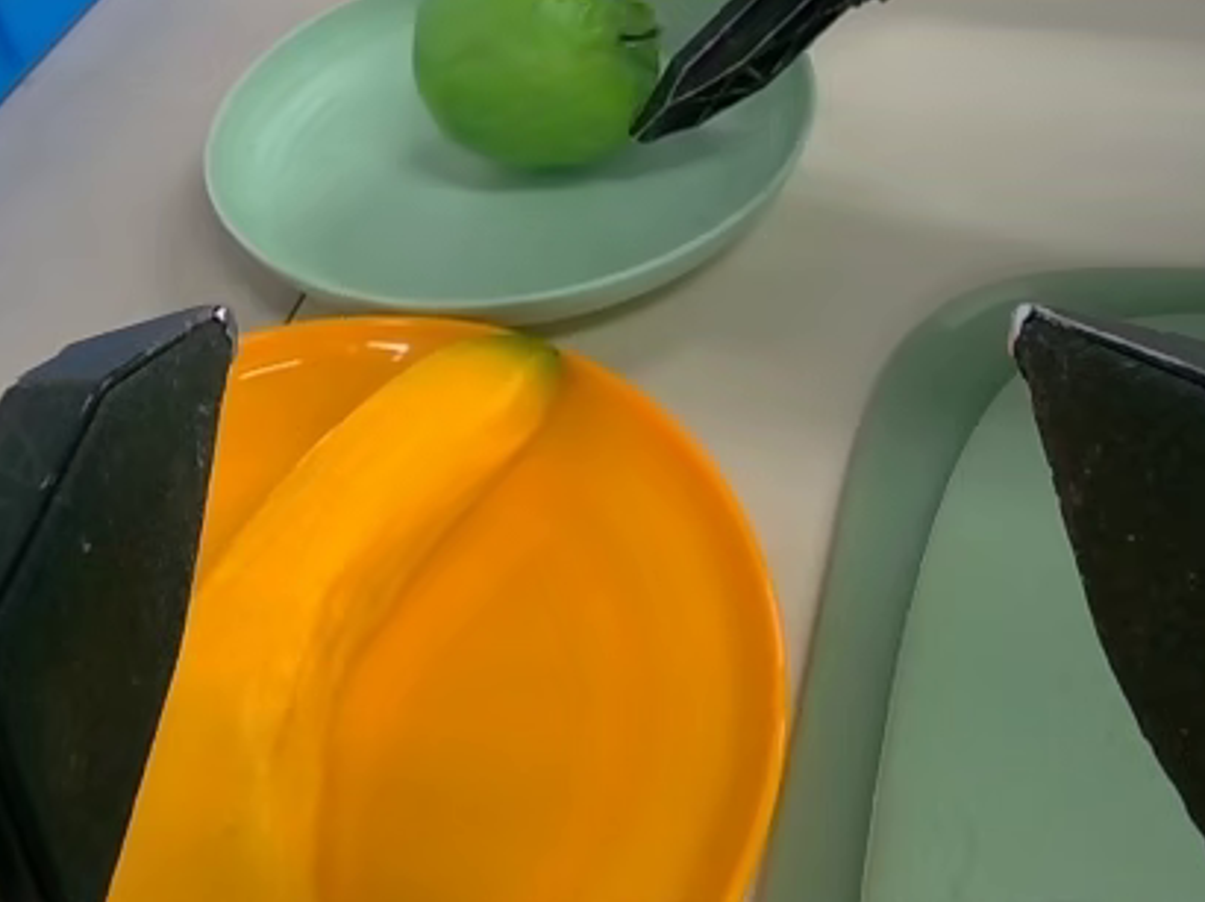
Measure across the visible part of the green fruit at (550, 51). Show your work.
True span ≈ 7.1 cm
Edge pixels: (414, 62), (657, 44)
Apparent span = √((657 - 414)² + (62 - 44)²) = 244 px
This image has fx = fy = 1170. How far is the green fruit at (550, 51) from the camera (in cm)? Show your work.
Depth = focal length · true span / apparent span = 1170 · 7.1 / 244 = 34.0 cm
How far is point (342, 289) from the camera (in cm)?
31.7
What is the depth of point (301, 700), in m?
0.229
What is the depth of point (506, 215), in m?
0.360
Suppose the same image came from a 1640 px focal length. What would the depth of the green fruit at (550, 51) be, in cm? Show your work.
Depth = focal length · true span / apparent span = 1640 · 7.1 / 244 = 47.7 cm
